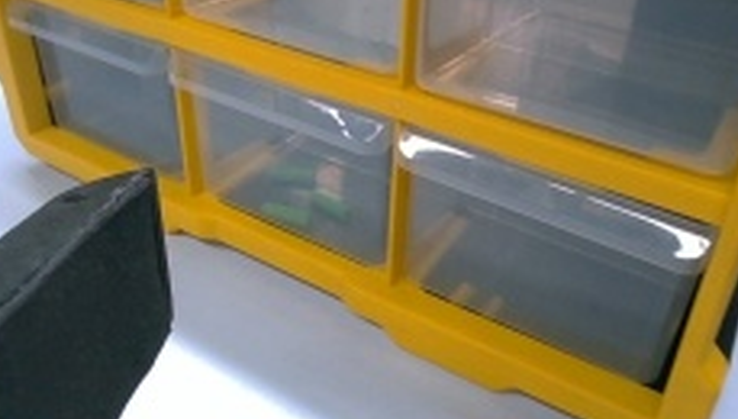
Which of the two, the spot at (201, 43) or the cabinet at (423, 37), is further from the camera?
The spot at (201, 43).

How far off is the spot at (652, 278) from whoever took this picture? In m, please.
0.24 m.

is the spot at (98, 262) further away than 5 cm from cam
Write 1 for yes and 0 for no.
1

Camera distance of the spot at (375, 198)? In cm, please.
30 cm.

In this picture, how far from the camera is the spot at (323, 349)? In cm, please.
31 cm.

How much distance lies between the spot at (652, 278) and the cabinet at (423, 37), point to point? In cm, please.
12 cm.

